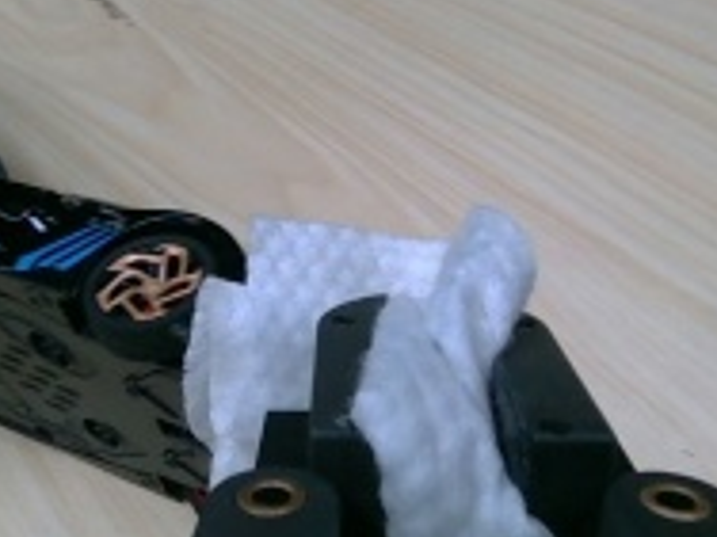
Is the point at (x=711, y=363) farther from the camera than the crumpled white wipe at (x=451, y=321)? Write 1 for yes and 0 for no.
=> 1
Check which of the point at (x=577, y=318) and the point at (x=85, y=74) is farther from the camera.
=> The point at (x=85, y=74)
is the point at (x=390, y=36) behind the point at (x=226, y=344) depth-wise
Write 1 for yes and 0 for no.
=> 1
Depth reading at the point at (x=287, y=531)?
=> About 0.064m
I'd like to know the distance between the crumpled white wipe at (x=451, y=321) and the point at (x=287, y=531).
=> About 0.034m
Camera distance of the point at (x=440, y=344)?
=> About 0.089m
